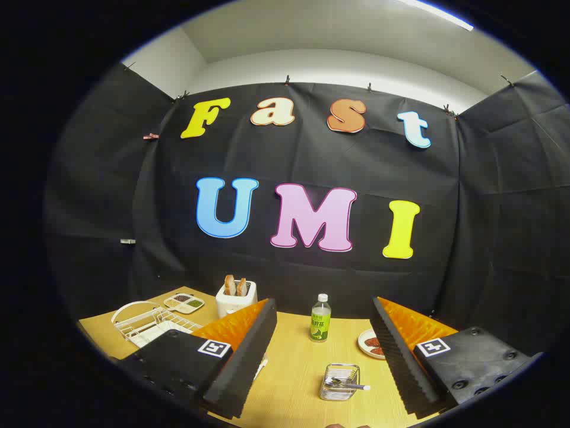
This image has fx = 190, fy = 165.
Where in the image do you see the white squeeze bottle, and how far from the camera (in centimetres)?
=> I don't see a white squeeze bottle.
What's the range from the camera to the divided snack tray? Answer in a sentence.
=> From the lens, the divided snack tray is about 66.1 cm away.
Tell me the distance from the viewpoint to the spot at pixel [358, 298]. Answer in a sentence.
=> Along the camera's viewing axis, the spot at pixel [358, 298] is 73.2 cm out.
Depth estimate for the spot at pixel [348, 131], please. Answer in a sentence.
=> The camera sees the spot at pixel [348, 131] at a depth of 81.9 cm.
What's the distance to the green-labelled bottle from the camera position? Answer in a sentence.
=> From the look of it, the green-labelled bottle is 48.0 cm from the camera.
